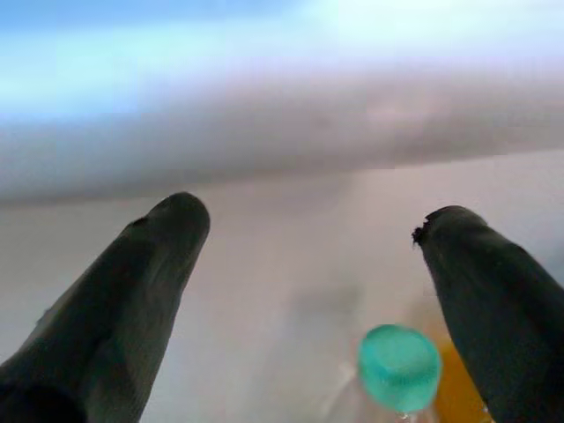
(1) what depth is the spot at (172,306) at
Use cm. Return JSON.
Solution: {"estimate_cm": 7.5}
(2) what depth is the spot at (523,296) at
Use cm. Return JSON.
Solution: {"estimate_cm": 6.2}
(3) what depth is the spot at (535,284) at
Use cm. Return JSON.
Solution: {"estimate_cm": 6.3}
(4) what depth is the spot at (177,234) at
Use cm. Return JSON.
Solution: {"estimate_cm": 8.0}
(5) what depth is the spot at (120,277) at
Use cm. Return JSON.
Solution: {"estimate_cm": 6.3}
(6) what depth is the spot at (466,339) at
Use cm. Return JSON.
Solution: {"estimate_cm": 7.5}
